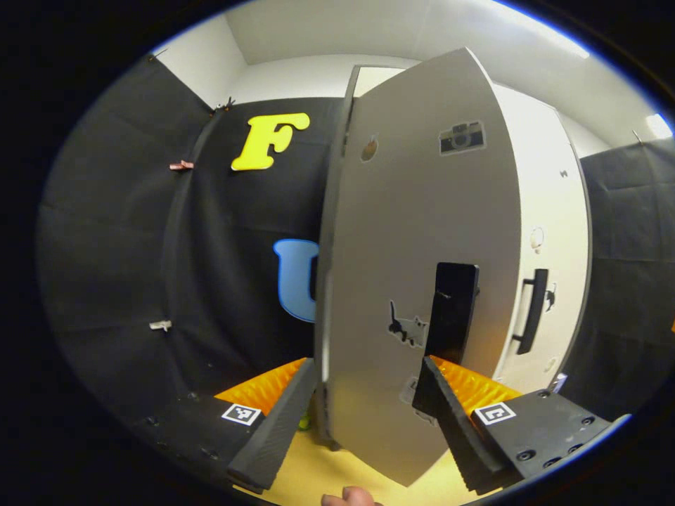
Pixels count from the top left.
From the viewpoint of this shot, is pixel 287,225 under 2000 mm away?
yes
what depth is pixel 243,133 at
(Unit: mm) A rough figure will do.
Pixel 243,133 appears at a camera distance of 790 mm.
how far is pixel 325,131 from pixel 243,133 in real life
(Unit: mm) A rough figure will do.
The Euclidean distance from pixel 243,133 to pixel 325,131 measures 367 mm.
